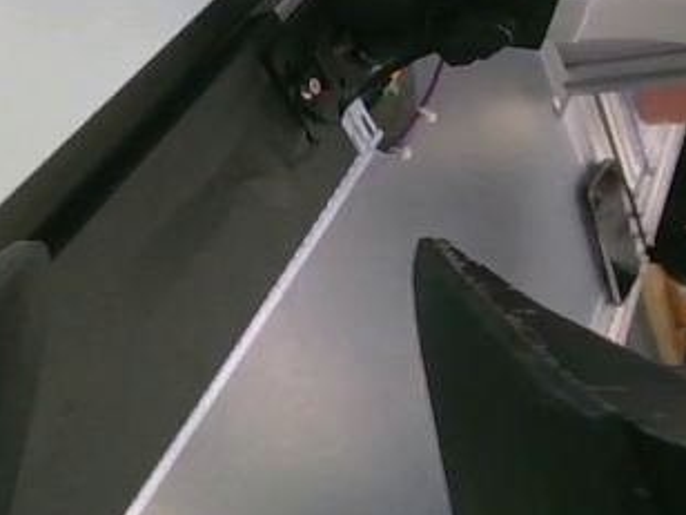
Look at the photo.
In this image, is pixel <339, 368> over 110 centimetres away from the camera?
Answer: nope
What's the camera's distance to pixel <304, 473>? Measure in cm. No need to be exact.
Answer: 53 centimetres
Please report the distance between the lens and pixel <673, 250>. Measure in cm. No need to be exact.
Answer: 166 centimetres
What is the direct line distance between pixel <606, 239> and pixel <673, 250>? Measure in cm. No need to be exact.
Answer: 78 centimetres
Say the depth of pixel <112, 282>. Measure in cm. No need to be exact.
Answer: 41 centimetres
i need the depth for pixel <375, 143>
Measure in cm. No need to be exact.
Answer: 60 centimetres
